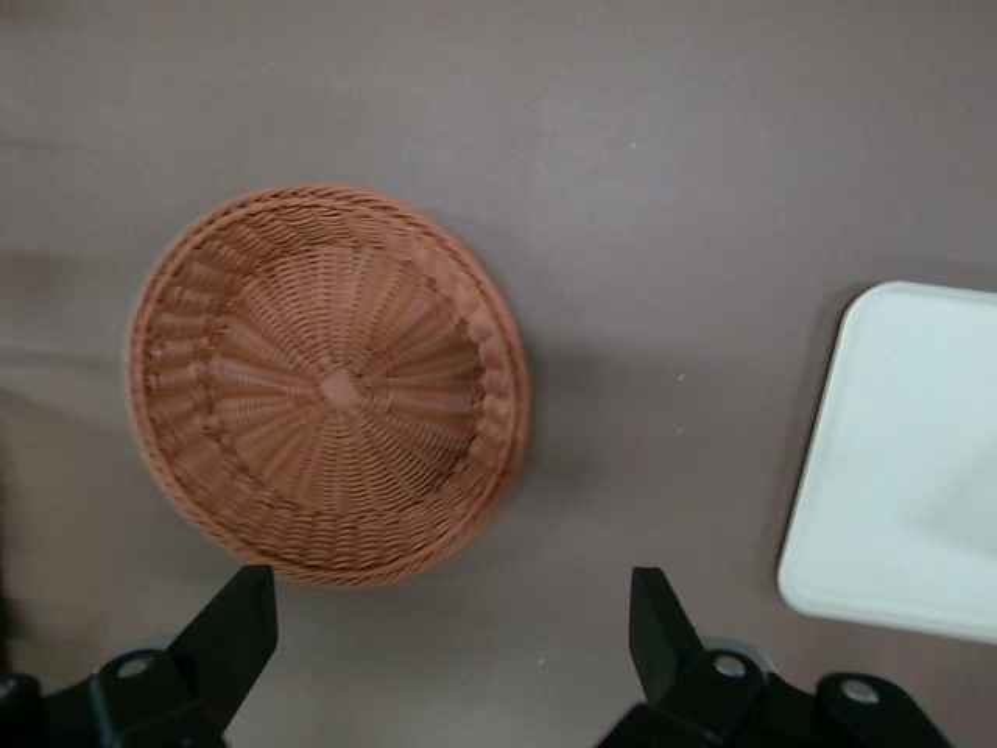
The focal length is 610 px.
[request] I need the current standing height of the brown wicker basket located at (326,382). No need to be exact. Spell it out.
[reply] two inches
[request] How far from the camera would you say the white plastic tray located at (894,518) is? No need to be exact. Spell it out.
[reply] eighteen inches
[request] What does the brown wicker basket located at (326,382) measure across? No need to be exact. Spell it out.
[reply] eleven inches
